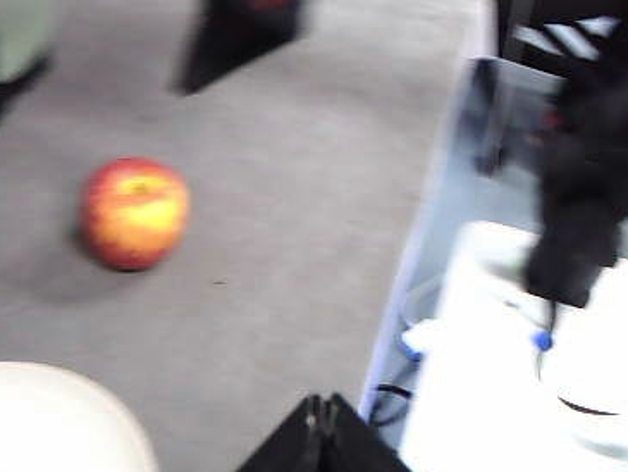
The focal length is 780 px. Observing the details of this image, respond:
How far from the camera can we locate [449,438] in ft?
1.712

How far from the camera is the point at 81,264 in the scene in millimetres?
578

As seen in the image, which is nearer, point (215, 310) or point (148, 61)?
point (215, 310)

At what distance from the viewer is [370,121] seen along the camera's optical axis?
28.39 inches

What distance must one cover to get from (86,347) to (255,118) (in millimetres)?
270

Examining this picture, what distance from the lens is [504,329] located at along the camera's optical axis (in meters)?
0.583

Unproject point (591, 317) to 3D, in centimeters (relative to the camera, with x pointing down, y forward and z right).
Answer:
(6.3, 59.9, 21.3)

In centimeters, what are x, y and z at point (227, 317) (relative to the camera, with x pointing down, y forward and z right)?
(5.9, 56.2, -6.2)

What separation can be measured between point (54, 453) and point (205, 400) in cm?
9.9

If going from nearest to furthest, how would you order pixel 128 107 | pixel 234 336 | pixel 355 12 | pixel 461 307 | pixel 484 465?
pixel 484 465 → pixel 234 336 → pixel 461 307 → pixel 128 107 → pixel 355 12

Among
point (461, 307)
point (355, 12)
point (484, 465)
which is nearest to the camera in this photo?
point (484, 465)

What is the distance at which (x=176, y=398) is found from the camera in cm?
51.6

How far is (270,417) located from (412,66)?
41.3 centimetres

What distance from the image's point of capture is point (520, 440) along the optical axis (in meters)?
0.526

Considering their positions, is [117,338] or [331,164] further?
[331,164]

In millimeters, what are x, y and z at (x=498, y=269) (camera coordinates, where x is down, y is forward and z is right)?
(27, 621, 147)

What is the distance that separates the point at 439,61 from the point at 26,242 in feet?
1.430

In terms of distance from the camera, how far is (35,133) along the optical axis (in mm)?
660

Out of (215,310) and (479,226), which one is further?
(479,226)

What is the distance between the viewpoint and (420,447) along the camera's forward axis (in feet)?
1.693

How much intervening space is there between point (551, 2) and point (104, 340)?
1.319 metres

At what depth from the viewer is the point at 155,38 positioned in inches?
29.93

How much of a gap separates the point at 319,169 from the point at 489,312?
19.0cm
